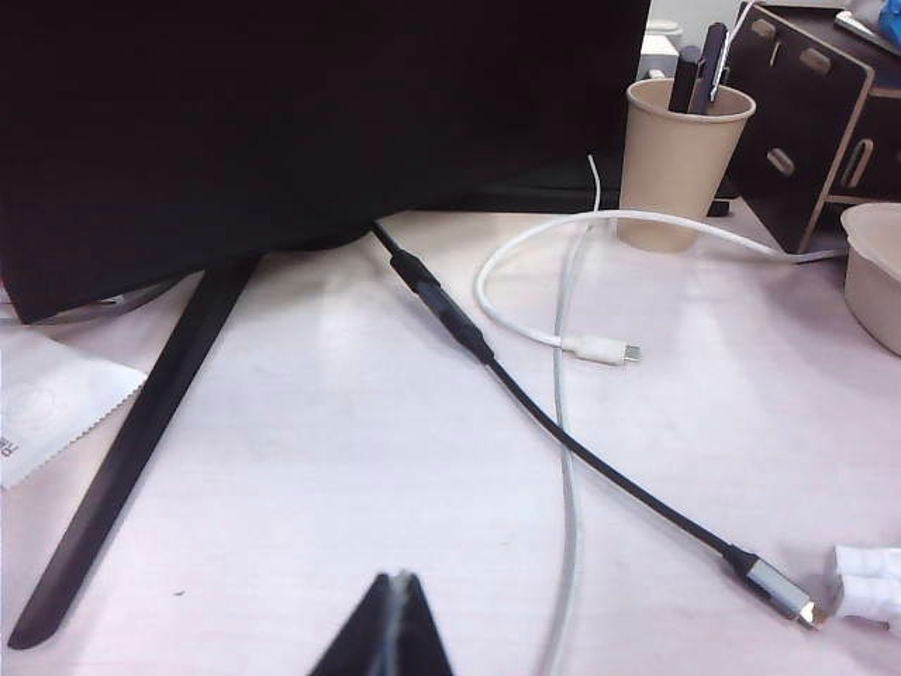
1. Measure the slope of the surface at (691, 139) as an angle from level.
80 deg.
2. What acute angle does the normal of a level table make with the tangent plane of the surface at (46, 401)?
89 deg.
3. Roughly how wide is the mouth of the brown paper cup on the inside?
6.3 cm.
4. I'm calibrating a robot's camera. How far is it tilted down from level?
38 deg.
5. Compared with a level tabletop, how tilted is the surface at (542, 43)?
86 deg.
